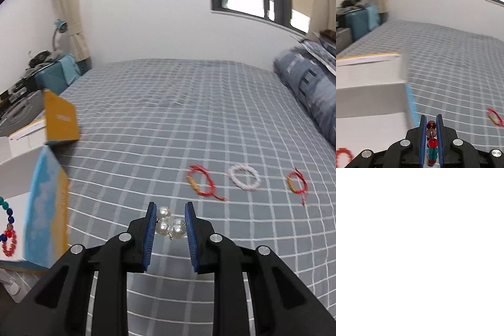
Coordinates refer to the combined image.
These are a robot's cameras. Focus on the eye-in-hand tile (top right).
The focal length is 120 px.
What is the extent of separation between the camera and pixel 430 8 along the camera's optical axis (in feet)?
3.497

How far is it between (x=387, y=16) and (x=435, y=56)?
89.4cm

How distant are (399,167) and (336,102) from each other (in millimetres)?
344

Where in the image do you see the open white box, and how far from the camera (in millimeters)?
(355, 124), 334 millimeters

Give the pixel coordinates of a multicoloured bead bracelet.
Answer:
(432,140)

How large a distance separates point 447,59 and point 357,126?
59.7cm

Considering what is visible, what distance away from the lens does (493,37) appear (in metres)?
1.037

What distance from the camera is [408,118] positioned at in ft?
1.228

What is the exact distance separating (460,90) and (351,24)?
0.977 metres

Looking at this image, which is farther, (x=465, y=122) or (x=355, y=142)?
(x=465, y=122)

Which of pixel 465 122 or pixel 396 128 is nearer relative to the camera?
pixel 396 128

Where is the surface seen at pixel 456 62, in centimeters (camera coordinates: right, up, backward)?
(21.7, 13.2, -71.6)

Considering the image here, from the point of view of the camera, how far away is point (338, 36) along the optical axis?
2.448 feet

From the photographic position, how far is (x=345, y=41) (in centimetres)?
82.8

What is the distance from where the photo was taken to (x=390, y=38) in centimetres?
92.7

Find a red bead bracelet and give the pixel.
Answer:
(342,158)

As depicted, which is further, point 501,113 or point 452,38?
point 452,38

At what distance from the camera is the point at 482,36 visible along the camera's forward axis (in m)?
1.029

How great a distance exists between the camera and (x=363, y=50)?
0.760 m

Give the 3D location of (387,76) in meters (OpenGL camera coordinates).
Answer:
(-0.141, 0.033, -0.531)
